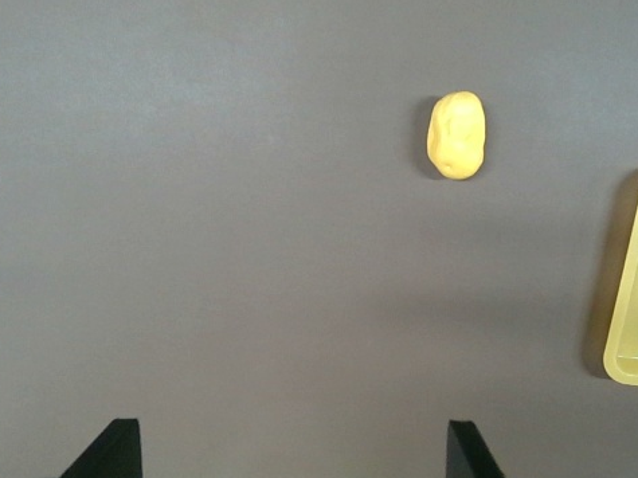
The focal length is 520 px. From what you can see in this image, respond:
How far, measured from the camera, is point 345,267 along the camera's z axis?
1.952 feet

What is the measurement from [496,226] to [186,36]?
1.297 ft

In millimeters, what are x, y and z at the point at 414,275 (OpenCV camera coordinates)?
(109, 42, 591)

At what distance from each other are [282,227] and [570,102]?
13.28 inches

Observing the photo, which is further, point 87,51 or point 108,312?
point 108,312

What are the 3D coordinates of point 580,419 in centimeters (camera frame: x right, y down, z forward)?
(31.2, 21.5, 60.2)

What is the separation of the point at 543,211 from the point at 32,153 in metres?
0.577

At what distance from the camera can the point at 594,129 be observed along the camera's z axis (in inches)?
21.77

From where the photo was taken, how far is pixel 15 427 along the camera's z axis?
2.149ft

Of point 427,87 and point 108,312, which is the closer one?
point 427,87

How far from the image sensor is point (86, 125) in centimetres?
58.8

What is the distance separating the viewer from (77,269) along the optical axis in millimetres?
616

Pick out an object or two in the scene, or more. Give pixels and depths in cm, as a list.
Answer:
- potato [458, 134]: 51.8 cm

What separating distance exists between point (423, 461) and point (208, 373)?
284 mm

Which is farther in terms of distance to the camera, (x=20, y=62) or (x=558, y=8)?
(x=20, y=62)

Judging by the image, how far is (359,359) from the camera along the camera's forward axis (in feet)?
2.004

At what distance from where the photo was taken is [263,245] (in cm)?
59.7

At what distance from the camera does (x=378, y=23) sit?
55.1cm
